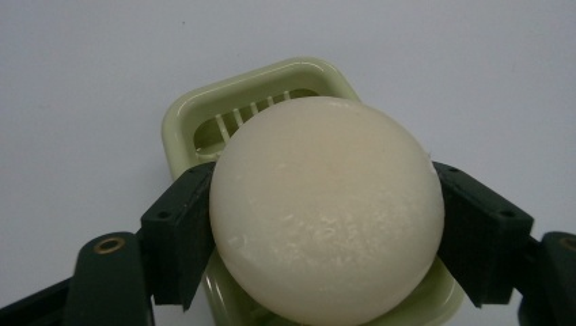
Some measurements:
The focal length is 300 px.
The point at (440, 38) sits nineteen centimetres from the camera.
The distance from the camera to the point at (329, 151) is seven centimetres.
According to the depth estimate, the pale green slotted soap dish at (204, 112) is thirteen centimetres from the camera.
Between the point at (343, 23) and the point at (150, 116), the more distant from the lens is the point at (343, 23).
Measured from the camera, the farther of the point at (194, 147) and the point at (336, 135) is the point at (194, 147).
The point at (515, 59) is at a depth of eighteen centimetres.
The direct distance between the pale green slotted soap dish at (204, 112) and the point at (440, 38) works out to sixteen centimetres.
